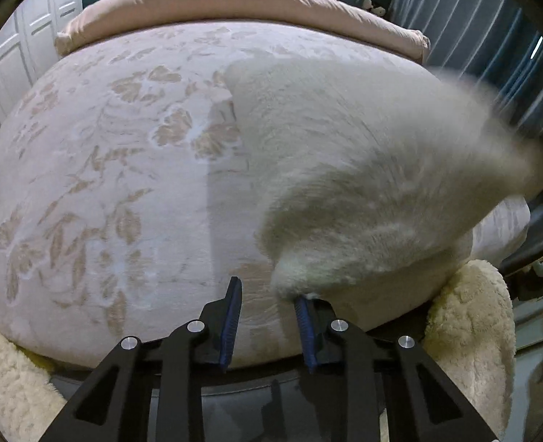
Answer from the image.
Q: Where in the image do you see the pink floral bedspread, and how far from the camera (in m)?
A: column 104, row 173, 0.18 m
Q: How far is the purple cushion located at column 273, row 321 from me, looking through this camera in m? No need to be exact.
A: There isn't a purple cushion in this view.
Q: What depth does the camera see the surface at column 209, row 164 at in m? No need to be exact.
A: 0.20 m.
